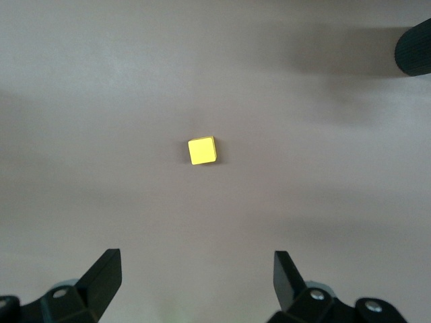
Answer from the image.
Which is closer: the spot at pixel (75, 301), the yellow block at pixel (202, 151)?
Should be the spot at pixel (75, 301).
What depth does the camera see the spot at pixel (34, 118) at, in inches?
Depth: 23.2 inches.
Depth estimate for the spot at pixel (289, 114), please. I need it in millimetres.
That's 557 millimetres.
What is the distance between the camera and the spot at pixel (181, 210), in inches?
It's 23.9 inches away.
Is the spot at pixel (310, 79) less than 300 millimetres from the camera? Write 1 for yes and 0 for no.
0
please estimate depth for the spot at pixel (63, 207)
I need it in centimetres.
62.3 centimetres from the camera.
